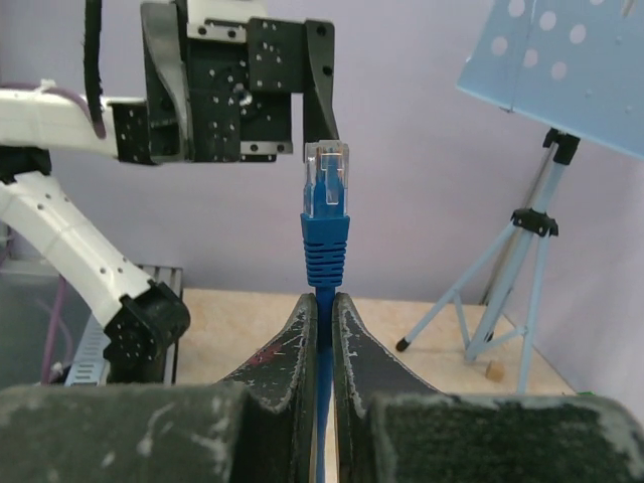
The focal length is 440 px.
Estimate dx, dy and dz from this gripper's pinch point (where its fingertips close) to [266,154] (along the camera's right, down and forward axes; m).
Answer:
(-0.044, -0.086, 0.178)

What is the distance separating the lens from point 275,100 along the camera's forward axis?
1.074ft

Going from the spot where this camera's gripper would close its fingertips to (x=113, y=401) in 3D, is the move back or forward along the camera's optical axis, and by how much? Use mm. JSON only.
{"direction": "back", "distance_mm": 115}

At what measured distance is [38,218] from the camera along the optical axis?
0.496m

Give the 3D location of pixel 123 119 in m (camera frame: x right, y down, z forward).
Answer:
(-0.182, -0.112, 0.405)

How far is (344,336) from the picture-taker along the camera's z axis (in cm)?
10.5

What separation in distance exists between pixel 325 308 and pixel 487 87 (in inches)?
18.40

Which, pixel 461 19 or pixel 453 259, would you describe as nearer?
pixel 461 19

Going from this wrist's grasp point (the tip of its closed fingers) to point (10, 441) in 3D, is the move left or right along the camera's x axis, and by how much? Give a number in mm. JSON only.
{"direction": "left", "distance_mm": 25}

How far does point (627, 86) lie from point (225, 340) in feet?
2.201

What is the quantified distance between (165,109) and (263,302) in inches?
22.78

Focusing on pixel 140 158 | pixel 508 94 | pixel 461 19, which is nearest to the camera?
pixel 140 158

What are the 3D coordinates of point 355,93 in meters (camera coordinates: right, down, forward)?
(0.060, -0.261, 0.765)

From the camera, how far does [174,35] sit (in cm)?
27.3

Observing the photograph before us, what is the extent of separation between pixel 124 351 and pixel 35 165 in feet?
0.782

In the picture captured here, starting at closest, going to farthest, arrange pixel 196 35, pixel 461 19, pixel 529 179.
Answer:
pixel 196 35 < pixel 461 19 < pixel 529 179

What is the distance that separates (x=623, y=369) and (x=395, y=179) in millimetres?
534

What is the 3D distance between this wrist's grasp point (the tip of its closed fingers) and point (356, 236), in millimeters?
762

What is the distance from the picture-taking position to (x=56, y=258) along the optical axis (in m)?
0.508

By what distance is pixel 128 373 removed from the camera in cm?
54.1

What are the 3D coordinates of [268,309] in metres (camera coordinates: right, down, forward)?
(-0.099, 0.126, 0.811)

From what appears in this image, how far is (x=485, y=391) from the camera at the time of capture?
732 millimetres

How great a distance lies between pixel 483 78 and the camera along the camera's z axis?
505 millimetres

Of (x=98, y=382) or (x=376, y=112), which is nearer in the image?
(x=98, y=382)

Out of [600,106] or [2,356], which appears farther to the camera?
[2,356]

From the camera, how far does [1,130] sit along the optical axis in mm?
463

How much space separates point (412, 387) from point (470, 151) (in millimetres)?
871
